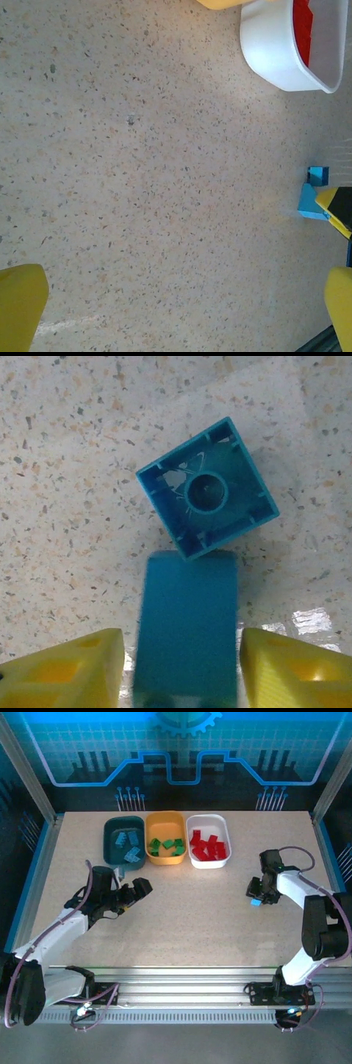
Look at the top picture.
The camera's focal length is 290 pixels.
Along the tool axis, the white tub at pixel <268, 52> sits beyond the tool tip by 24.8 centimeters.
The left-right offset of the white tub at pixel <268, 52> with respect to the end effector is 8.3 centimeters right.
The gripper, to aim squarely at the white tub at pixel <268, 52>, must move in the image up.
